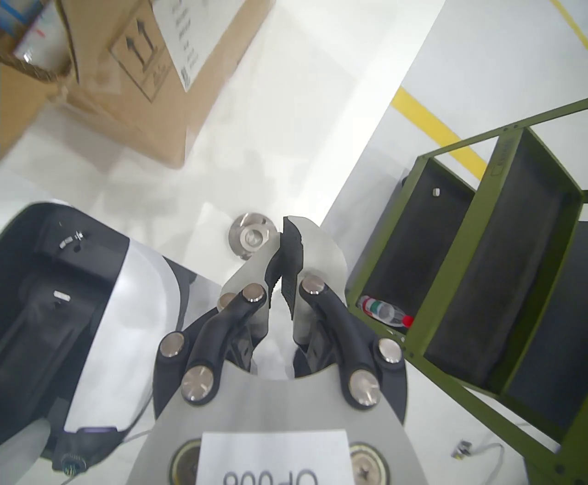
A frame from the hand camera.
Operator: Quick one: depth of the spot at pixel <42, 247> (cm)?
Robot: Around 54 centimetres.
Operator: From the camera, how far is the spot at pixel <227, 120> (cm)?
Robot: Around 25 centimetres.
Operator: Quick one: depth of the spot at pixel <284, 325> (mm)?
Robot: Around 923 millimetres.
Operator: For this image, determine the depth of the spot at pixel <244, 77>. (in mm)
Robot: Around 251 millimetres.
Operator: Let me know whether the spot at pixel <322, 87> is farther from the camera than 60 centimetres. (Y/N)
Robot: N.
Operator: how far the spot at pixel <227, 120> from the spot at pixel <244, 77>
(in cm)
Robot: Around 6 centimetres.
